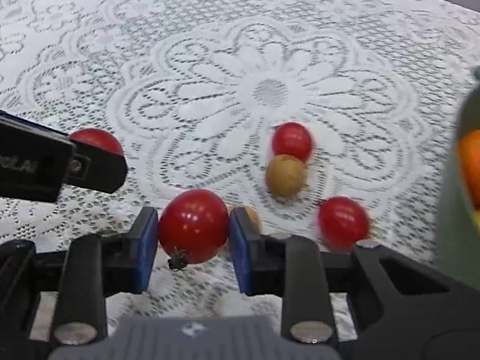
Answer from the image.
Question: Is the red tomato located at (193, 224)'s center x pixel coordinate less than the small round brown fruit located at (285, 173)'s?
Answer: yes

Question: From the camera's viewpoint, should the red tomato located at (193, 224) be moved right or left to close the sideways gap to the small round brown fruit located at (285, 173)?
Answer: right

